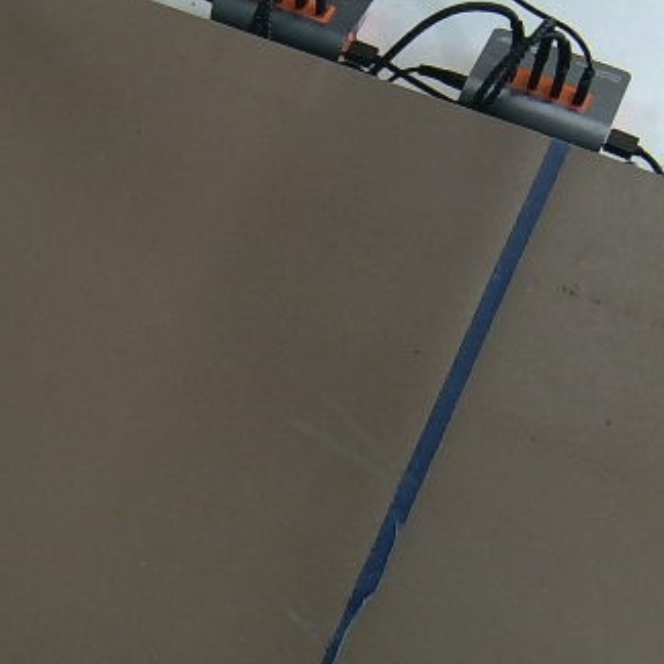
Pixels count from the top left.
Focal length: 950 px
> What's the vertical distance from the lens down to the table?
It's 18 inches up.
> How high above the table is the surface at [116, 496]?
Its height is 0 inches.
